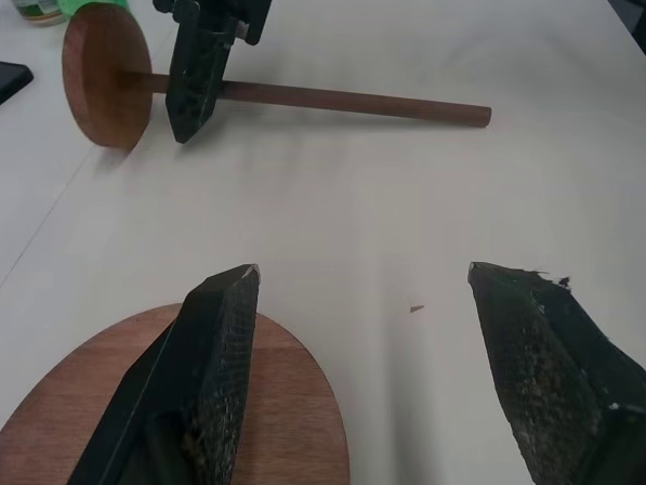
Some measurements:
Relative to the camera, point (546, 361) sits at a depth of 6.8 cm.
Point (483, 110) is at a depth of 26.5 cm.
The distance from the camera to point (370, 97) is 26.6 cm.
